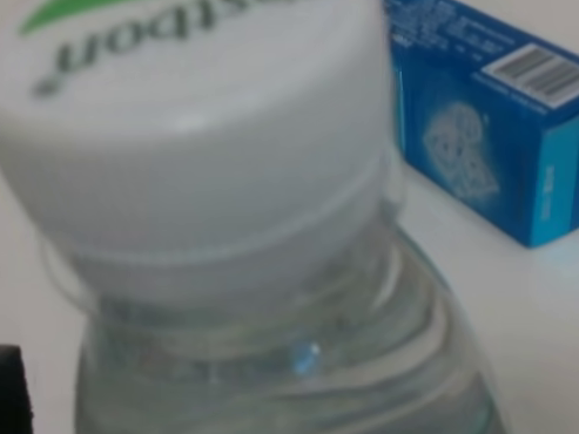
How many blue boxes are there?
There is one blue box.
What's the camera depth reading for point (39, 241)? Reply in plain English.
Point (39, 241) is at a depth of 30.7 cm.
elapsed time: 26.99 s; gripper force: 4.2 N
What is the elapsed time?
26.99 s
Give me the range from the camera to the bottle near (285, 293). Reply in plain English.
From where the picture was taken, the bottle near (285, 293) is about 26.4 cm away.
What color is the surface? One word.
White
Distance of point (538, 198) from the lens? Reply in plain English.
Relative to the camera, point (538, 198) sits at a depth of 24.2 cm.
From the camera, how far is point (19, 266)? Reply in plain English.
Point (19, 266) appears at a camera distance of 29.6 cm.
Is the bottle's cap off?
No, the cap is on the bottle.
